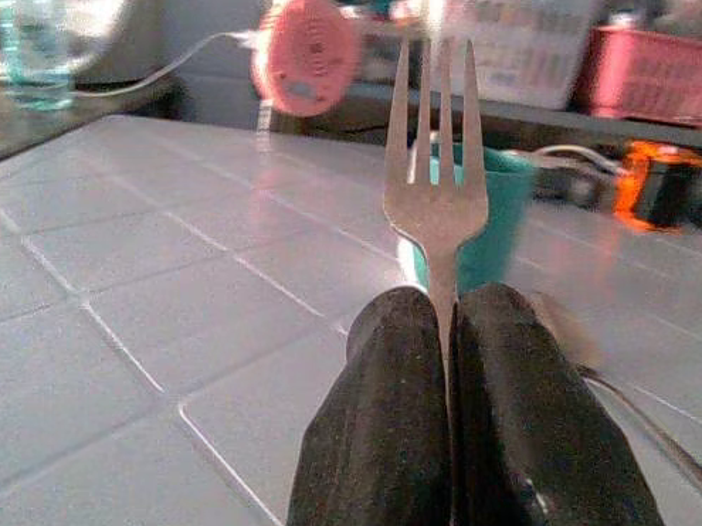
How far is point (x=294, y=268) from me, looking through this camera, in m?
0.392 m.
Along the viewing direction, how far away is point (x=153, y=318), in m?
0.311 m.
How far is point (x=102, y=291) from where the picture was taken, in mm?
332 mm.
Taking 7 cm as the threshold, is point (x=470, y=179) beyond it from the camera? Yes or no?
Yes.
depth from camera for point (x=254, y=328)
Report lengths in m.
0.314 m.
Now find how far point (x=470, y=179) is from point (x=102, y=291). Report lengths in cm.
26.2 cm.
